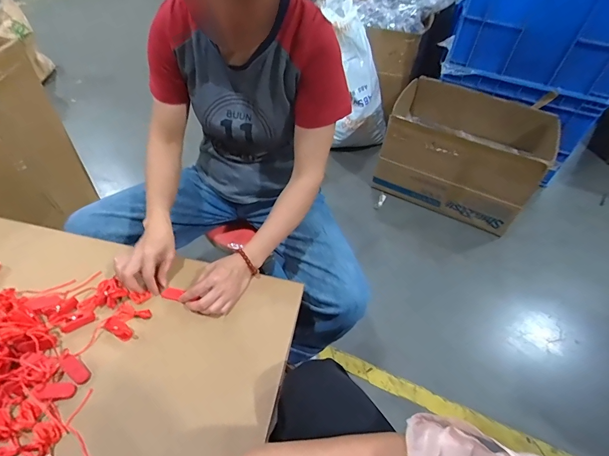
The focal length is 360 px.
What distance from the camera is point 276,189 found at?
0.812m

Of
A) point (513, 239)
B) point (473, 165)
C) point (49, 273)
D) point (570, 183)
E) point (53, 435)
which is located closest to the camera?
point (53, 435)

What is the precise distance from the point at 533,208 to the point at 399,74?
2.628 ft

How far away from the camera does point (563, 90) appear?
1.313 metres

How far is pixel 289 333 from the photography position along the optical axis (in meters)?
0.615

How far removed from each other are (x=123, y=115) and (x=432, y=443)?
195.7 centimetres

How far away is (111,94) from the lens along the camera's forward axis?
1.916 meters

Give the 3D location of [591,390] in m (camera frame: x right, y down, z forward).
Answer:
(0.824, 0.467, 1.031)

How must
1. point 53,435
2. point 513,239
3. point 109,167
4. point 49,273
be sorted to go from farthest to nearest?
point 109,167
point 513,239
point 49,273
point 53,435

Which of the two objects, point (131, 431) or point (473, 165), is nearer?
point (131, 431)

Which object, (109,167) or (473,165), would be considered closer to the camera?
(473,165)

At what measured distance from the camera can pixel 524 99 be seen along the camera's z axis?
1387 mm

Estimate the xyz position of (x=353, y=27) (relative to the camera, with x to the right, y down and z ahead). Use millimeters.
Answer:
(182, -746, 1334)

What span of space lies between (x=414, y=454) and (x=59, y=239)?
2.261 ft

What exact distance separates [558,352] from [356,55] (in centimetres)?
122.7

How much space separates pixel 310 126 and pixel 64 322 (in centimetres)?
52.4

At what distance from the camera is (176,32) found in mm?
617

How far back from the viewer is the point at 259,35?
0.564 meters

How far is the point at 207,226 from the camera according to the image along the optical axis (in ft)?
2.854

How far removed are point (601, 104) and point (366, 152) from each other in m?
0.895

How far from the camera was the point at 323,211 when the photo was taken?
0.817 m

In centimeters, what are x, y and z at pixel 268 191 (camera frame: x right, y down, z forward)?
(-8.2, -8.2, 81.3)

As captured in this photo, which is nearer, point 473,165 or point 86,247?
point 86,247
